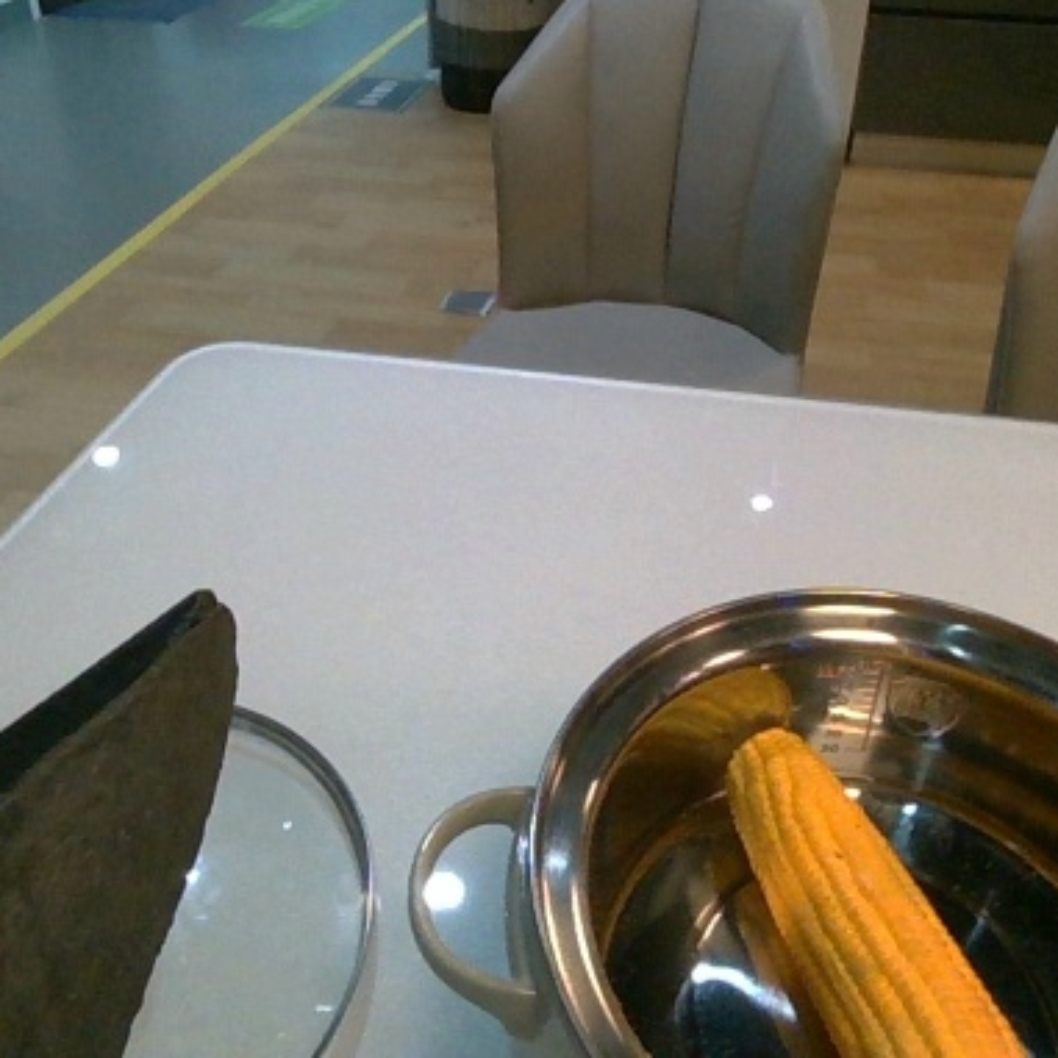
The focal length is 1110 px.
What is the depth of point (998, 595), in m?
0.660
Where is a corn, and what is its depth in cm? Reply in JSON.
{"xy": [895, 989], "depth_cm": 33.1}
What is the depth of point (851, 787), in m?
0.428
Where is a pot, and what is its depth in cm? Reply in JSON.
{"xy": [992, 751], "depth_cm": 41.1}
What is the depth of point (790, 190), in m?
1.445
